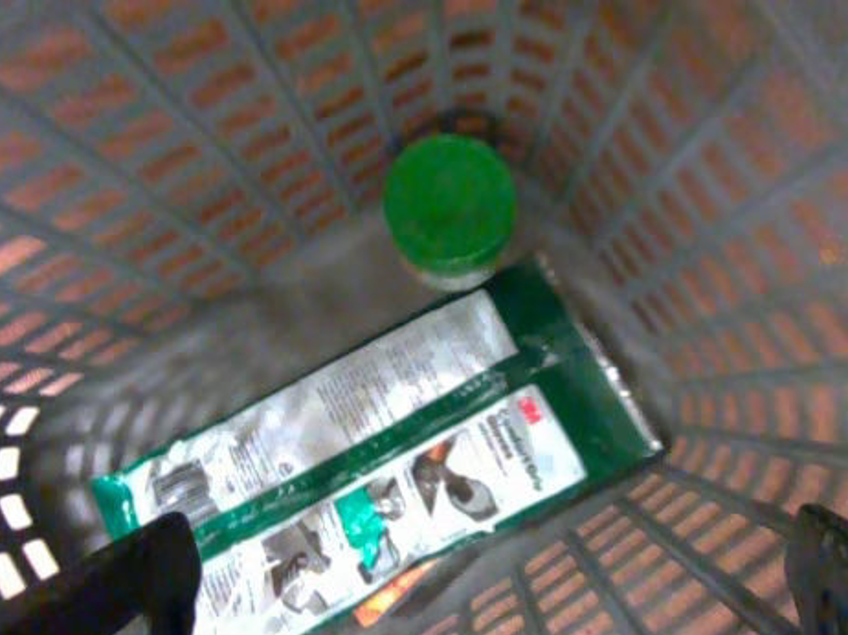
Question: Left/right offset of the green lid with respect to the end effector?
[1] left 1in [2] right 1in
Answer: [1] left 1in

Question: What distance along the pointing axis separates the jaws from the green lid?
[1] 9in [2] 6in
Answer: [1] 9in

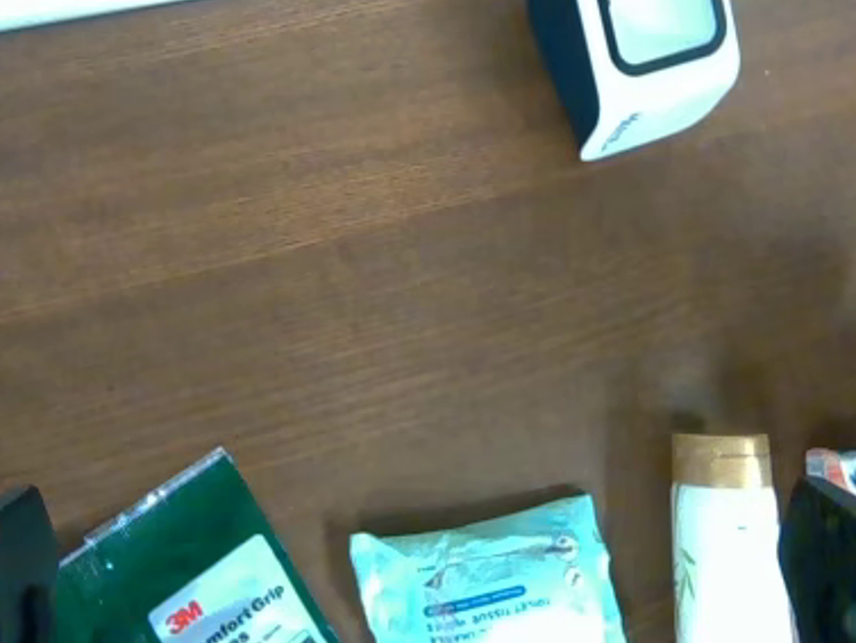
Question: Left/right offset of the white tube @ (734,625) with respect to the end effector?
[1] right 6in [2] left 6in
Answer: [1] right 6in

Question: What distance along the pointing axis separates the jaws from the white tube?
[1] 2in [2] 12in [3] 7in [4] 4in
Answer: [3] 7in

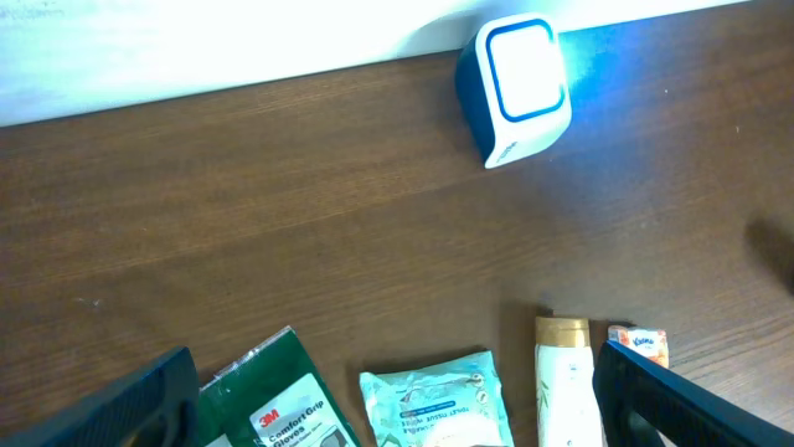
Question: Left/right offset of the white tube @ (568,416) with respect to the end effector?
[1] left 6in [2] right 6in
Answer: [2] right 6in

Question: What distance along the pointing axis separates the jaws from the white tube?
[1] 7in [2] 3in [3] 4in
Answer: [1] 7in

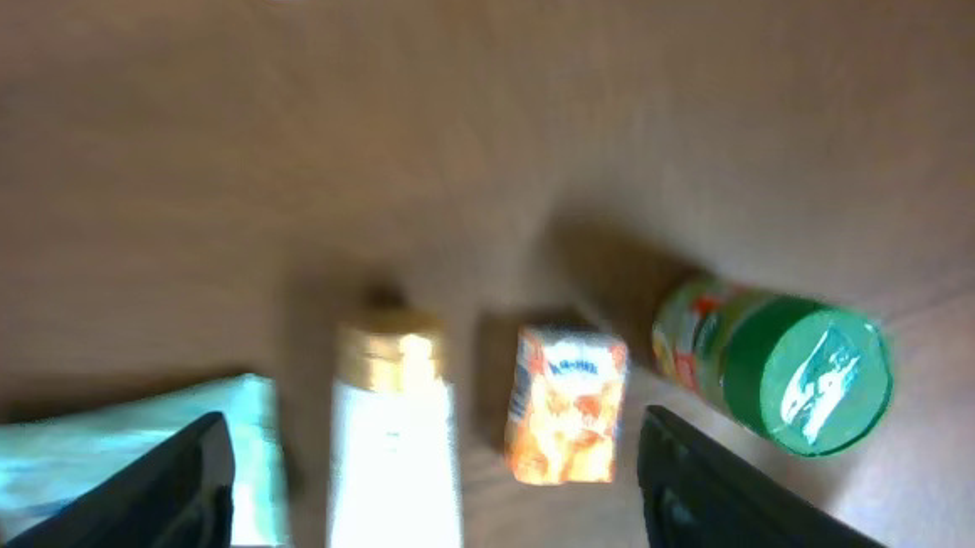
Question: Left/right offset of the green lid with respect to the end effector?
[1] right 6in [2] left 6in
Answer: [1] right 6in

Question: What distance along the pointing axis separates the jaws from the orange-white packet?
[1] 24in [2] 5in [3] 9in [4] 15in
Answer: [2] 5in

